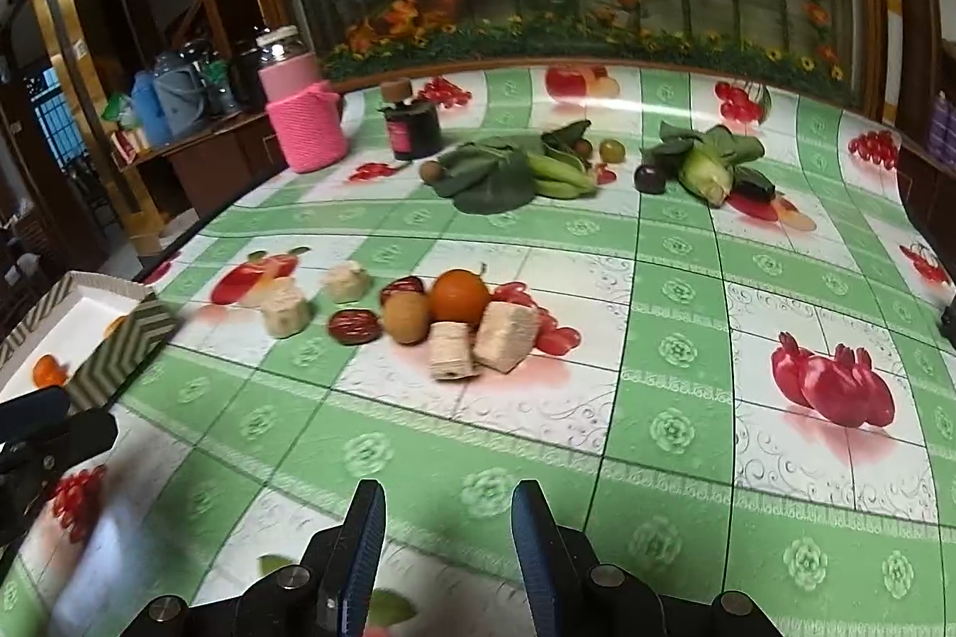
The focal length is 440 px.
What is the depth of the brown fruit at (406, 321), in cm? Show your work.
True size ≈ 2.7 cm
Edge pixels: (406, 291), (406, 344)
Size in pixels = 344 - 291 = 53 px
Depth = focal length × true size / size in pixels = 440 × 2.7 / 53 = 22.4 cm
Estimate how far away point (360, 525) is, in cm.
9.6
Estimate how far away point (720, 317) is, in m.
0.20
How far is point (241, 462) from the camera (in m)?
0.20
